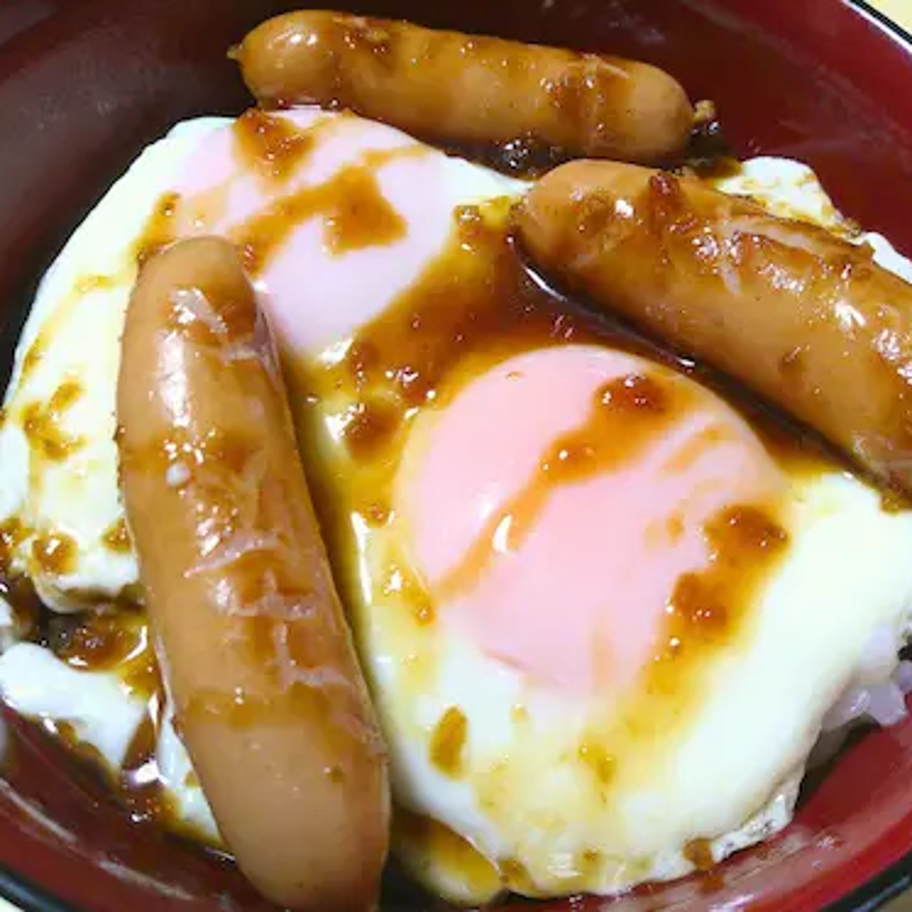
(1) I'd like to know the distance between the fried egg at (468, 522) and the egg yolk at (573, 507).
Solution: 1.3 cm
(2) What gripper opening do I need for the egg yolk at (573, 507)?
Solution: 4.2 cm
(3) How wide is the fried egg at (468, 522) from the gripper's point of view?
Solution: 11.5 cm
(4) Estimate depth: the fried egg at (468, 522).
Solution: 20.1 cm
